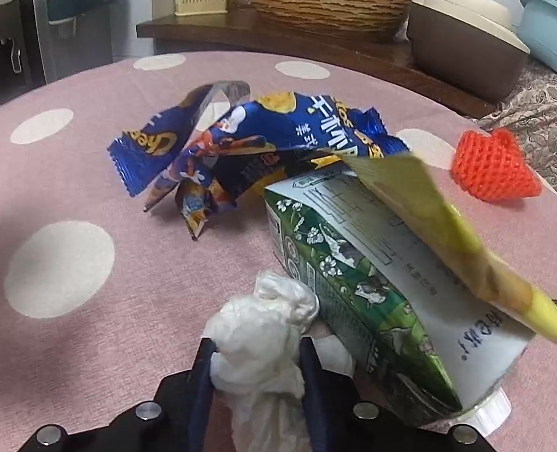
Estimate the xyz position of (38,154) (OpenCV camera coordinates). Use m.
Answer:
(-0.203, -0.068, 0.231)

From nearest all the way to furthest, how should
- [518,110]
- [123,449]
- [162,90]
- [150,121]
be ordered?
[123,449]
[150,121]
[162,90]
[518,110]

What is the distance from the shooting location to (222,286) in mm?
162

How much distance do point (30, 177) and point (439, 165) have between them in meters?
0.343

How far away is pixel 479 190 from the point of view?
244 mm

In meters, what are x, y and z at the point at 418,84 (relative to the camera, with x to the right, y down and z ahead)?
(0.251, -0.259, 0.530)

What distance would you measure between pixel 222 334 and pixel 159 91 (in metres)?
0.296

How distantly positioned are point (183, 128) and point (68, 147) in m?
0.176

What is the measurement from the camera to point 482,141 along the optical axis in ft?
0.795

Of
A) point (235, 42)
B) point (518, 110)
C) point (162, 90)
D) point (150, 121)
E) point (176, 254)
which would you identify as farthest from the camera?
point (235, 42)

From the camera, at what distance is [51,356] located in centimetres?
12.1

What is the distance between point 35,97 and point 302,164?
1.235 feet

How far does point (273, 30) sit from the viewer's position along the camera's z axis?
0.605 meters

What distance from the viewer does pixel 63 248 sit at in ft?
0.543

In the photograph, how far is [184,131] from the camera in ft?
0.432

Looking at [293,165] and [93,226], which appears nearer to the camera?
[293,165]

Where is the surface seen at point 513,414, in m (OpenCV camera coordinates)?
(0.127, 0.093, 0.124)

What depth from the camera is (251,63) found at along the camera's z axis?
0.403 metres

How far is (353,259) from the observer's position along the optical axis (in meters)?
0.113

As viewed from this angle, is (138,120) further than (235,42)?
No

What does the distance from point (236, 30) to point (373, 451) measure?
713 mm

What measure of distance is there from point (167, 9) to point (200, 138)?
84.5 cm
